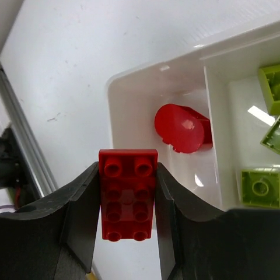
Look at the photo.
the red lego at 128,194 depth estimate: 5.2 inches
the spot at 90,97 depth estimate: 14.2 inches
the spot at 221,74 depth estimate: 8.3 inches
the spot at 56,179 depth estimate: 16.3 inches
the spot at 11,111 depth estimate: 19.8 inches
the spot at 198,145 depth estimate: 8.8 inches
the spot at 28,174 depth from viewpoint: 17.8 inches
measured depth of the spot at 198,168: 10.2 inches
